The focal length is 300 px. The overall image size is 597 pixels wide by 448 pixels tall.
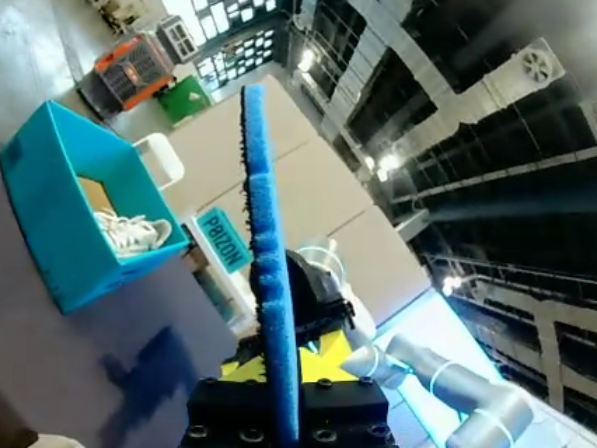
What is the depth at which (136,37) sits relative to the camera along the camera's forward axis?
251.3 centimetres

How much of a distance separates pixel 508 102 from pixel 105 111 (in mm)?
6248

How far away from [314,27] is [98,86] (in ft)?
20.63

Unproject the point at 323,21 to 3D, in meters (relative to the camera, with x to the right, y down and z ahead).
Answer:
(0.679, -5.444, 6.595)

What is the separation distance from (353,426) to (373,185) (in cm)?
871.7

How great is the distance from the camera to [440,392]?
48.8 centimetres

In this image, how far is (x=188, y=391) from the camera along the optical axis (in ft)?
1.64

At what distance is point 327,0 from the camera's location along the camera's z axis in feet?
19.50

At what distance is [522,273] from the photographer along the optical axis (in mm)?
5179

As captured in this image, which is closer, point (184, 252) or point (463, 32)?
point (184, 252)

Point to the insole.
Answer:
(268,242)

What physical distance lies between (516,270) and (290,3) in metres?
9.32

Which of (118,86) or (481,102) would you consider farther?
(481,102)

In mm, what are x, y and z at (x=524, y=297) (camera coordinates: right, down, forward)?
(5246, 1624, 5223)

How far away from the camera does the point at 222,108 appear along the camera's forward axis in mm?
2546

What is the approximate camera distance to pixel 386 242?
229.7 cm

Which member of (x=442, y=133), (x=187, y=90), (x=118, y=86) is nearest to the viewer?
(x=118, y=86)

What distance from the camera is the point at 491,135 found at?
15.432 ft
